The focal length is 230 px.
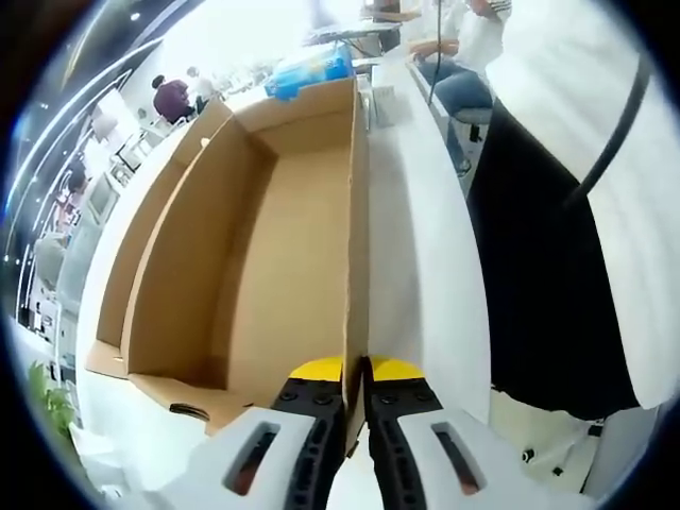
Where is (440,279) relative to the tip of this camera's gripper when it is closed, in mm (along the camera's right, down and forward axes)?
(73, -34, 43)

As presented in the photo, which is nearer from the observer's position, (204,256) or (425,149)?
(204,256)

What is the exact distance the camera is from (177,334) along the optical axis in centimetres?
14.0

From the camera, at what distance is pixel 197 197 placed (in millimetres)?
174

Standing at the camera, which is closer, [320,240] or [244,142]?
[320,240]

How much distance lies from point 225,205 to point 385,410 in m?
0.237

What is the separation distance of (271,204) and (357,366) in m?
0.198

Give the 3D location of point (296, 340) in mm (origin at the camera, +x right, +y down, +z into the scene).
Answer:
(-42, 63, 164)

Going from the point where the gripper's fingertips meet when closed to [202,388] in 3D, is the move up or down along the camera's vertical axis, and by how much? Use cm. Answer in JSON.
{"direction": "down", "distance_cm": 5.7}

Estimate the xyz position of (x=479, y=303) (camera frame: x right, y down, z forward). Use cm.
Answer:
(10.0, 3.4, 15.2)

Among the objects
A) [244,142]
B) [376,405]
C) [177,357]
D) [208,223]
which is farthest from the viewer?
[244,142]

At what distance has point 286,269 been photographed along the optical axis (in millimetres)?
194

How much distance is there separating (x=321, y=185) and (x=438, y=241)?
133 millimetres

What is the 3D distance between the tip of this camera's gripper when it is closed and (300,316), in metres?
0.061

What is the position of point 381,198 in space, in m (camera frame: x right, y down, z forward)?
(0.030, -0.060, 0.213)

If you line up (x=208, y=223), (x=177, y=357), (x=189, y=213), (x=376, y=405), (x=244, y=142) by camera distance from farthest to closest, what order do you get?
1. (x=244, y=142)
2. (x=208, y=223)
3. (x=189, y=213)
4. (x=177, y=357)
5. (x=376, y=405)

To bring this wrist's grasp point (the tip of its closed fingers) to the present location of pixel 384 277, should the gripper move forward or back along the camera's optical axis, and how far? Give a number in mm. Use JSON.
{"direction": "forward", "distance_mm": 54}

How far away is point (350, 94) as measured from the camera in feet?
0.638

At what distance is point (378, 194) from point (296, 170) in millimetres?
108

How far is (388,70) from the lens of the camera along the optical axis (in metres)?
0.384

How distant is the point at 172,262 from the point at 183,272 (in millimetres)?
15

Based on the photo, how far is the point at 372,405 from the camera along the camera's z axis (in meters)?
0.064

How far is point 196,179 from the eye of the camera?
0.560 ft

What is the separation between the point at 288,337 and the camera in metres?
0.166

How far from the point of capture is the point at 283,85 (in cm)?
18.8

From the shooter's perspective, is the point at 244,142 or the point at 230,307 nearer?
the point at 230,307

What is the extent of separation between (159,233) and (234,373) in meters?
0.135
